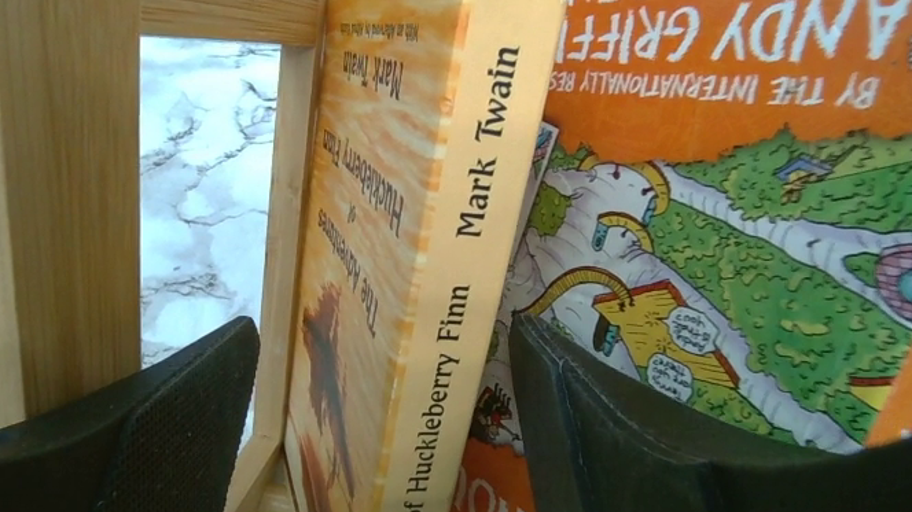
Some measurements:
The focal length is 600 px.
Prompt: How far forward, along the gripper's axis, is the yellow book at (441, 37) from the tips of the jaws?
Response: ~1.0 cm

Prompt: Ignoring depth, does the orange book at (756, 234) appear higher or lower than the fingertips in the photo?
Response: Higher

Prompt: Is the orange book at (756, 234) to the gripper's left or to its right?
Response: Right

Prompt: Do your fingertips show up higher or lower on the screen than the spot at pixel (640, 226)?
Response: Lower

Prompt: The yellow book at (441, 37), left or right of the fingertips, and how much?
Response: Right 1.2 cm

